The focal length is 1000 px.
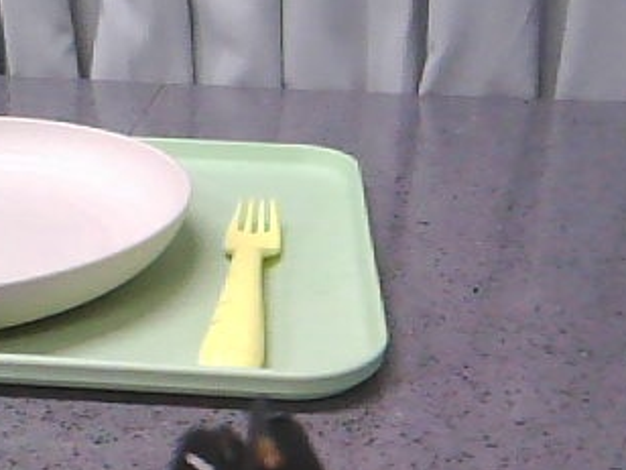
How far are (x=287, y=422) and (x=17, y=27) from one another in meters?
0.696

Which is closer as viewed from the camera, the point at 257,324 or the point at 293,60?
the point at 257,324

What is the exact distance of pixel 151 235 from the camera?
0.371 m

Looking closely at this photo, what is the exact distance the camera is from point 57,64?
76.0 cm

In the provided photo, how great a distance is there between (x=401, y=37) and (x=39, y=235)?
37.0cm

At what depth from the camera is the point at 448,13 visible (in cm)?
72.3

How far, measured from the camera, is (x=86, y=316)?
0.374m

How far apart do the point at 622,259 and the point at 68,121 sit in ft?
1.161

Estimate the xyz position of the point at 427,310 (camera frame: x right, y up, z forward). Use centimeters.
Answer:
(4.5, -3.0, 39.9)

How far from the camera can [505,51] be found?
73.7cm

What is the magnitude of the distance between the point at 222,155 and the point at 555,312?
225mm

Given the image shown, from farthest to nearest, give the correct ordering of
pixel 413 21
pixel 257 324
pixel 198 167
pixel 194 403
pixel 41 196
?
1. pixel 413 21
2. pixel 198 167
3. pixel 41 196
4. pixel 257 324
5. pixel 194 403

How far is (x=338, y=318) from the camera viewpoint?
383 millimetres

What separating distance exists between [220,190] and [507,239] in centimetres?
14.6

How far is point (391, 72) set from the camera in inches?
29.29

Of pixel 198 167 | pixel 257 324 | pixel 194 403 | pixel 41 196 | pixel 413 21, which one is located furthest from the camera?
pixel 413 21

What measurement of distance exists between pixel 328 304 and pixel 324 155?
17.3 cm

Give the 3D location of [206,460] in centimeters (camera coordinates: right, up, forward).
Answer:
(-1.1, -2.3, 10.2)

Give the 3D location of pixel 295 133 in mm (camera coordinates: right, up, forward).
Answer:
(-11, 64, 635)

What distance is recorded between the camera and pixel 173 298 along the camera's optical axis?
1.294 feet

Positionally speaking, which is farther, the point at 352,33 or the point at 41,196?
the point at 352,33

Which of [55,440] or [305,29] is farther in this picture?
[305,29]

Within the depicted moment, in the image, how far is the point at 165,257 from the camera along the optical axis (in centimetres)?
43.2
